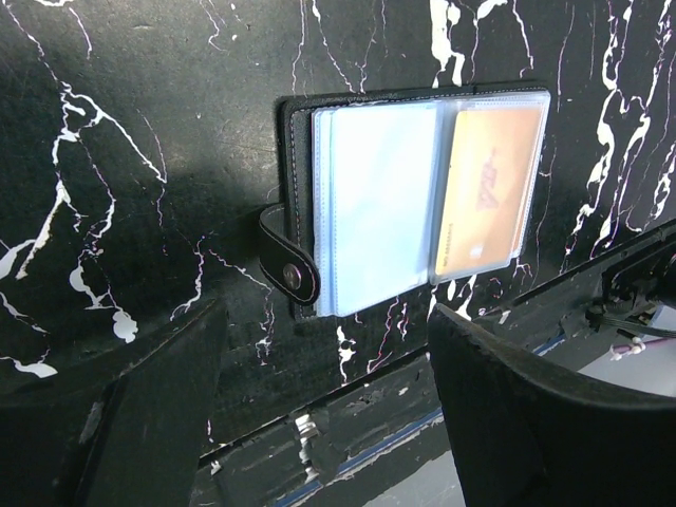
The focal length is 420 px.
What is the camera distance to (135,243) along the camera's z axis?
0.154 m

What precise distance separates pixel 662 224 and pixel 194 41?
438 mm

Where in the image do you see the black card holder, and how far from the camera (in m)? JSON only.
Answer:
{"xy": [371, 201], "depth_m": 0.186}

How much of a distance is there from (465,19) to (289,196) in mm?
114

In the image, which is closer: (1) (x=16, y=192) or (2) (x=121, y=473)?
(2) (x=121, y=473)

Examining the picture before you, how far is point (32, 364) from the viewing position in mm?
152

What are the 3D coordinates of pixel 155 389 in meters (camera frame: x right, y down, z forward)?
(-0.039, 0.029, 0.091)

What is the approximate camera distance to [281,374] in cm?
21.6

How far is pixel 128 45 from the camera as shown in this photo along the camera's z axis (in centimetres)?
12.8

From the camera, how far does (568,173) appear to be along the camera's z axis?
273 millimetres

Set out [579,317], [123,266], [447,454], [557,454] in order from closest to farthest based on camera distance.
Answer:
[557,454], [123,266], [447,454], [579,317]

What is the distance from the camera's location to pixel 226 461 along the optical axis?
225mm

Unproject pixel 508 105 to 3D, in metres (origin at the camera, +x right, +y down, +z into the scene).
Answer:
(0.087, -0.074, 0.201)

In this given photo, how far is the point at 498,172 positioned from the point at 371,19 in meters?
0.102

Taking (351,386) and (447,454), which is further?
(447,454)

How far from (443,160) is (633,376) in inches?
19.44

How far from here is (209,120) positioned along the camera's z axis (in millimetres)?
149

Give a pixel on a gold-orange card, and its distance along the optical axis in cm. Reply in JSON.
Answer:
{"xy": [488, 190], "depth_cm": 21.8}

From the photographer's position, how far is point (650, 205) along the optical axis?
350 mm
